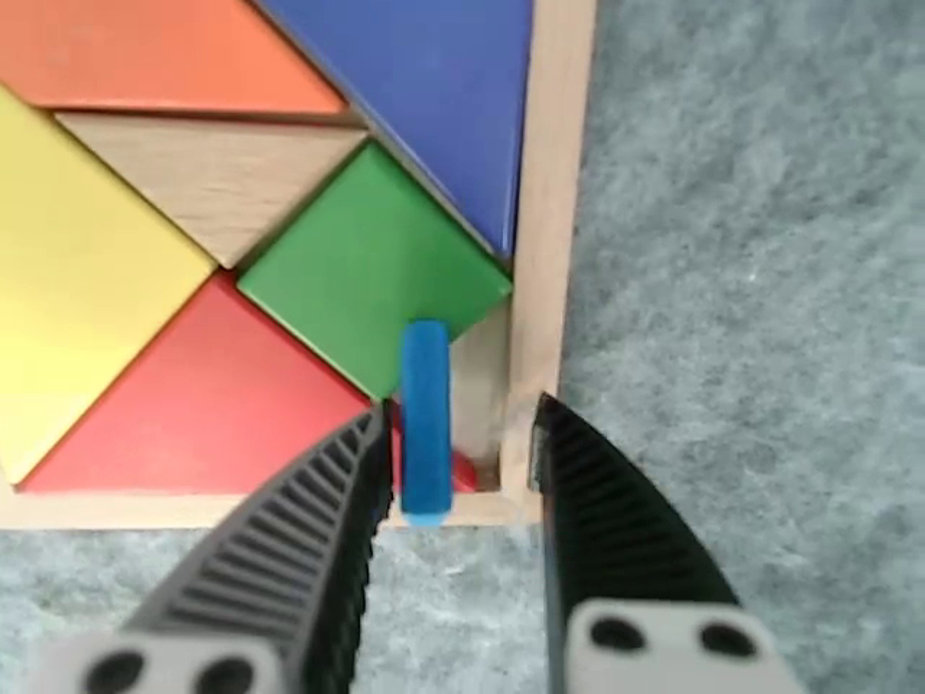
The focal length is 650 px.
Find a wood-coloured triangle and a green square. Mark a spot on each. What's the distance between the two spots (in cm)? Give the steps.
Wood-coloured triangle: pixel (217, 174), depth ≈ 10.9 cm
Green square: pixel (369, 268), depth ≈ 11.5 cm
Offset in the image plane ≈ 2.8 cm
Depth offset = 11.5 − 10.9 = 0.6 cm
Straight-line distance = √(offset in the image plane² + depth offset²) = √(2.8² + 0.6²) = 2.9 cm
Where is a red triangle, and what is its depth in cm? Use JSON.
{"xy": [203, 398], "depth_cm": 12.5}
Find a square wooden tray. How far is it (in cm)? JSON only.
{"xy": [558, 217], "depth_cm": 11.4}
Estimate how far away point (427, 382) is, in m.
0.116
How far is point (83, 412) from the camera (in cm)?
12.5
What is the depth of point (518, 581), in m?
0.164
